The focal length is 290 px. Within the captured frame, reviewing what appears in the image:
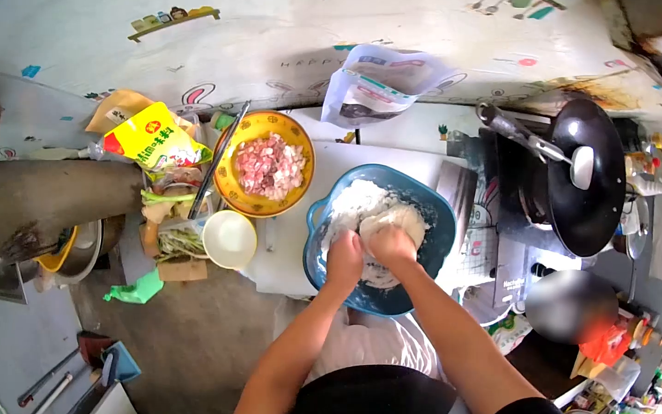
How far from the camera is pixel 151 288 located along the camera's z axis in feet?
3.470

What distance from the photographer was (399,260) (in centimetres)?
46.5

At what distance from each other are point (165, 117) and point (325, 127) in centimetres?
31.5

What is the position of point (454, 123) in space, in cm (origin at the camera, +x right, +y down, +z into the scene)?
(27.2, -19.2, 57.7)

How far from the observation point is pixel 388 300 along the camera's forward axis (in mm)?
540

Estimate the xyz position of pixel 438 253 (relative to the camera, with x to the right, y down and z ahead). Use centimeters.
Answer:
(20.8, 8.8, 51.8)

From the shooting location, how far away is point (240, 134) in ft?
1.644

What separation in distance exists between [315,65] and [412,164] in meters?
0.297

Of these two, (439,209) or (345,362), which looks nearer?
(345,362)

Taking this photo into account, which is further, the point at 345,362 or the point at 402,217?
the point at 402,217

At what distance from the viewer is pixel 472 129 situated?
1.908 ft

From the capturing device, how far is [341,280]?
0.429 m

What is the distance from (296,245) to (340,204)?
0.409 feet

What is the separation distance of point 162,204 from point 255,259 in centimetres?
22.4

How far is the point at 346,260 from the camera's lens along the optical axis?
455mm

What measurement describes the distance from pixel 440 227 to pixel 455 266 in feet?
0.502

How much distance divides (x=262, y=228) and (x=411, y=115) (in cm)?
39.3

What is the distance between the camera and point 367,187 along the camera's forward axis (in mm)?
563

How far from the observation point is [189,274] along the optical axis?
0.998 meters

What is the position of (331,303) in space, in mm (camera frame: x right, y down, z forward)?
(0, 142, 405)
